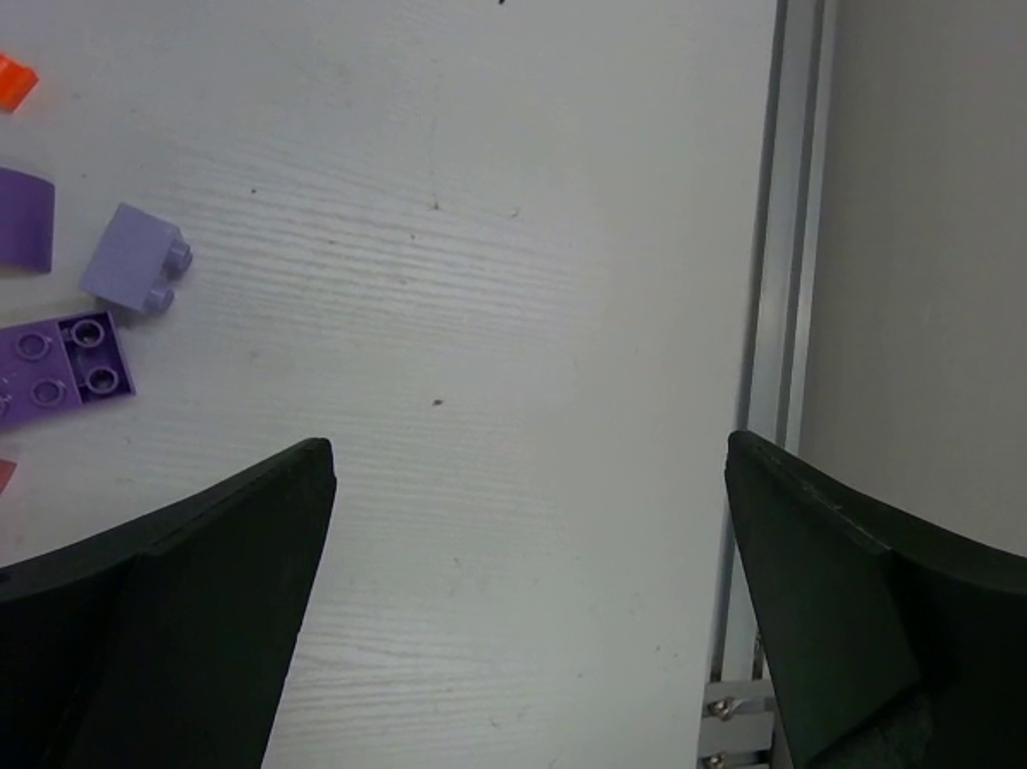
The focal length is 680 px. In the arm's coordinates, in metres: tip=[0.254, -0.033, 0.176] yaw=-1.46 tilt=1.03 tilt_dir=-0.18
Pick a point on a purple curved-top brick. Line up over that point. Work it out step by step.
Purple curved-top brick: pixel (24, 194)
Spot straight below the gripper: (389, 437)
Gap right in the picture ≈ -0.128 m
Gap up in the picture ≈ 0.084 m
Picture right, in the arm's axes = (cos(yaw), sin(yaw)) = (cos(-1.46), sin(-1.46)) = (0.111, -0.994)
Picture up, in the arm's axes = (-sin(yaw), cos(yaw)) = (0.994, 0.111)
Move = gap right * picture right + gap up * picture up = -0.128 * (0.111, -0.994) + 0.084 * (0.994, 0.111) = (0.069, 0.137) m
New position = tip + move = (0.254, -0.033) + (0.069, 0.137) = (0.323, 0.104) m
Distance to move = sqrt(0.069^2 + 0.137^2) = 0.153 m
Already lined up (within 0.02 m)? 0.153 >= 0.02, so no
